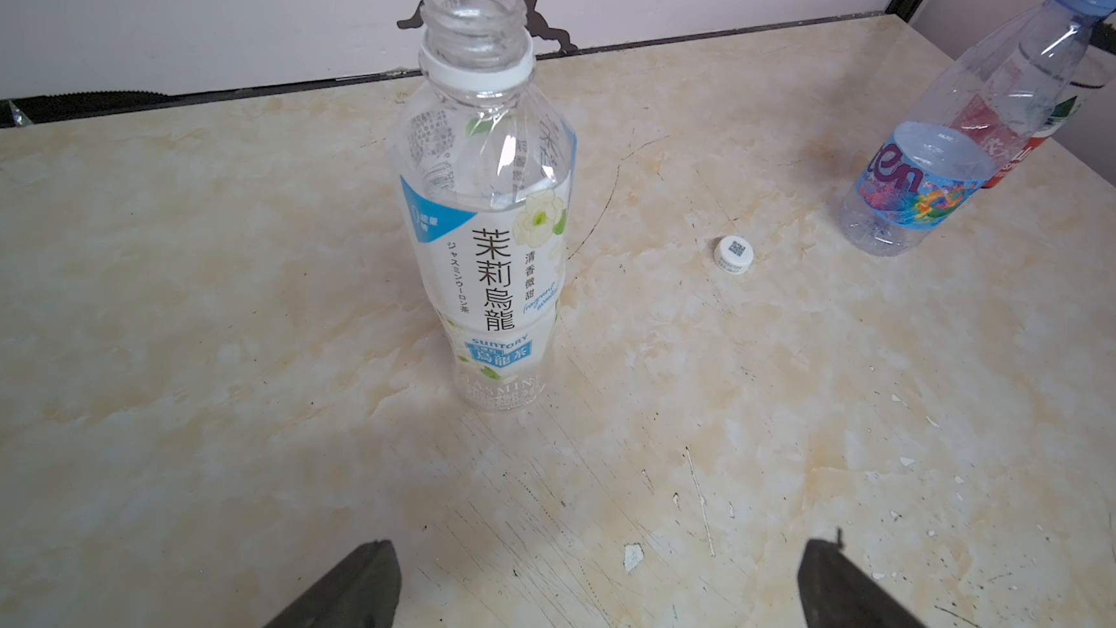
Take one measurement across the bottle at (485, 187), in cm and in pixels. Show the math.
Real size ≈ 5.4 cm
Edge pixels: (408, 208), (573, 165)
Size in the image = √((573 − 408)² + (208 − 165)²) = 171 px
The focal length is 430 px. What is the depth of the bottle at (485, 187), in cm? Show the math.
Distance = focal length × real size ÷ size in the image = 430 × 5.4 ÷ 171 = 13.6 cm
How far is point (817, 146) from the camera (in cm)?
45.2
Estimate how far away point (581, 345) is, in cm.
30.4
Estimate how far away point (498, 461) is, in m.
0.259
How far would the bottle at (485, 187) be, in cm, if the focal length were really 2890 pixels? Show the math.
Distance = focal length × real size ÷ size in the image = 2890 × 5.4 ÷ 171 = 91.3 cm
